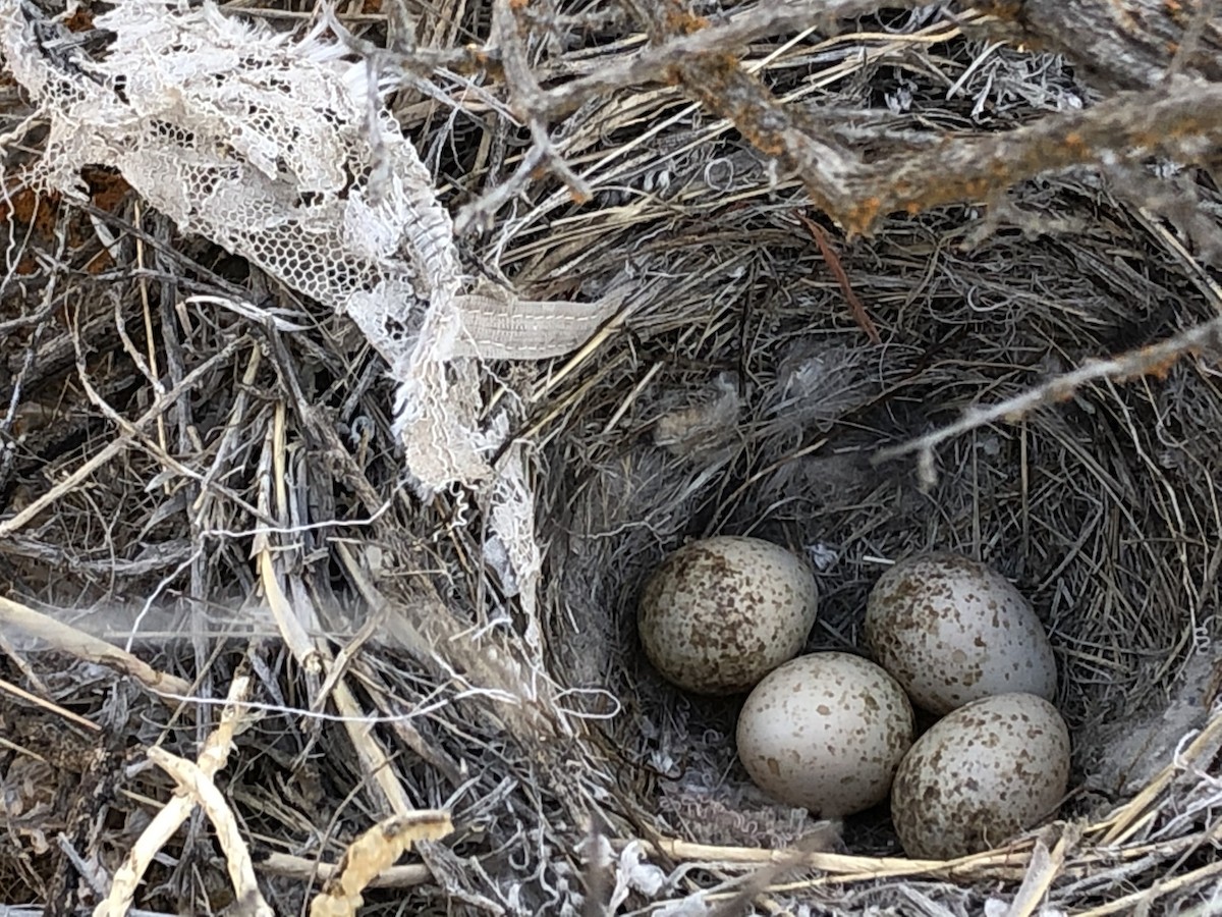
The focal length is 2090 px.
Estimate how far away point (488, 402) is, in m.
0.215
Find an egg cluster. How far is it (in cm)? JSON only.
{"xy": [866, 701], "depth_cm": 23.1}
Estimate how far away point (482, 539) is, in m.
0.213
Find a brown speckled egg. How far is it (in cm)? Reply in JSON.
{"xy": [955, 632], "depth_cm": 23.7}
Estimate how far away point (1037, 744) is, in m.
0.219
